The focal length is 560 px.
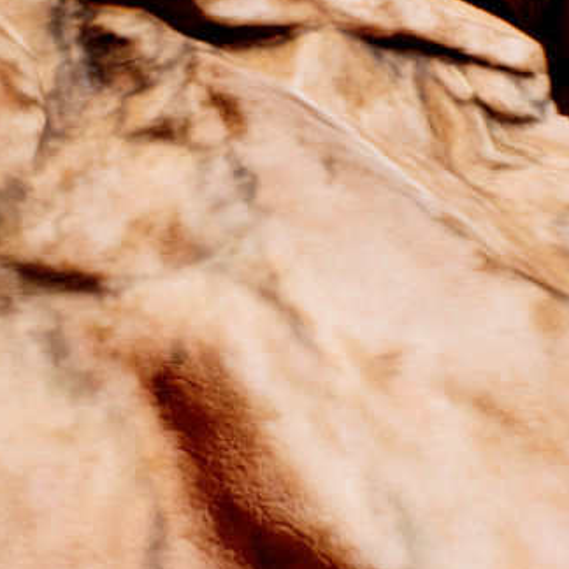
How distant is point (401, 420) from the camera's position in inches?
107

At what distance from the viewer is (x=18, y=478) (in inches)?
108

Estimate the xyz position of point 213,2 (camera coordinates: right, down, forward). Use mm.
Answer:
(-738, -2951, 5531)

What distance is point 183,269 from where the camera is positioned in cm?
355

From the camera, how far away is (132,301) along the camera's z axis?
136 inches

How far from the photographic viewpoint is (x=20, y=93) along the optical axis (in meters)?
4.37

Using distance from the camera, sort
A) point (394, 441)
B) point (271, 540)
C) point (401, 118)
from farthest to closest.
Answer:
point (401, 118), point (394, 441), point (271, 540)

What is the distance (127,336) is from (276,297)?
86cm

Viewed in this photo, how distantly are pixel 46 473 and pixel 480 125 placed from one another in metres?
4.73

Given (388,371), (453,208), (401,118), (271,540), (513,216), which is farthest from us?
(401,118)

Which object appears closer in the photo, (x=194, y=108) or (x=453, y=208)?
(x=453, y=208)

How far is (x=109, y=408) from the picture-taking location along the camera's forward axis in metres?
3.01

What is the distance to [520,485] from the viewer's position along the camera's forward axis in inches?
96.8

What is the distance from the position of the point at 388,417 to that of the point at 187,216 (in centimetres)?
189

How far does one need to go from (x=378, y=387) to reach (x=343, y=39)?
4.04 metres

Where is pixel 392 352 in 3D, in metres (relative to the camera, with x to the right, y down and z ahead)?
(0.57, 0.33, 2.95)

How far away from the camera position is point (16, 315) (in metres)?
3.41

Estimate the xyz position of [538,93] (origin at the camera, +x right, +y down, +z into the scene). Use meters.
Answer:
(2.87, -2.15, 5.91)

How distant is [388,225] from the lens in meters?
3.38

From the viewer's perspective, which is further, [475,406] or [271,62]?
[271,62]

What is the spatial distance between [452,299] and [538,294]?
45 centimetres

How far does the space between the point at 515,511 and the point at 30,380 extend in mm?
2403

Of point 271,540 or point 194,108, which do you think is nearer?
point 271,540
